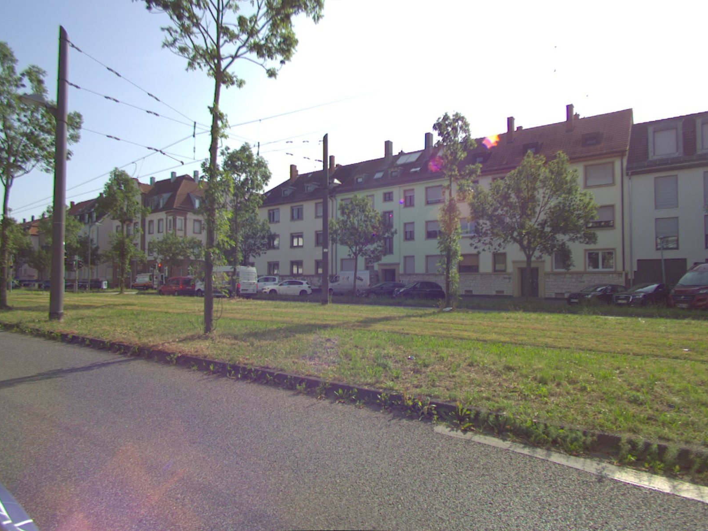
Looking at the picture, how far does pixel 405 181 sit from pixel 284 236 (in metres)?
16.5

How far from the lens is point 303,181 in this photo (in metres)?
56.5

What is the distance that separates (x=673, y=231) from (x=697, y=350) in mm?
27925

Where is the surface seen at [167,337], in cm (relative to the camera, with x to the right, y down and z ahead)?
(-406, 153, 950)

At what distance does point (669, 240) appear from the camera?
3103 centimetres

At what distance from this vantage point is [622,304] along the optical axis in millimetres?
22917

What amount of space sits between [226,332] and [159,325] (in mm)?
3827

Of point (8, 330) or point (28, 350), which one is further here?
point (8, 330)

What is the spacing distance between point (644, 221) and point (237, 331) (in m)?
31.5

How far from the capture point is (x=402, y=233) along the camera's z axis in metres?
42.7

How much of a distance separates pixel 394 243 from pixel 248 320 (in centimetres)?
3000

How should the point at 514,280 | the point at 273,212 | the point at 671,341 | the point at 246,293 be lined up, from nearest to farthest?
the point at 671,341 → the point at 246,293 → the point at 514,280 → the point at 273,212

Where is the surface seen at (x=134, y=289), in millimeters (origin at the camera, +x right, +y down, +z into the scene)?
(-32730, 3428, 64733)

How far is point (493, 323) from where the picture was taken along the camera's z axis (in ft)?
42.8

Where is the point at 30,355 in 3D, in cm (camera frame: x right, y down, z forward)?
(-614, 167, 817)

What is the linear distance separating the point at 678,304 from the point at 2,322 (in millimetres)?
26978

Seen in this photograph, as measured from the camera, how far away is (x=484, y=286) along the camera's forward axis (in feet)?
124

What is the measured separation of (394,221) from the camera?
42997 mm

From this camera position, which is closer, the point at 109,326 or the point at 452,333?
the point at 452,333

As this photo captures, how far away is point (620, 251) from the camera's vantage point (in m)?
32.3

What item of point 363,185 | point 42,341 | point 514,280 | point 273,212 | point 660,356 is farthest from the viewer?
point 273,212

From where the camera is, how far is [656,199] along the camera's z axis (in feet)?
103

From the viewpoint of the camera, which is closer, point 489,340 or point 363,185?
point 489,340
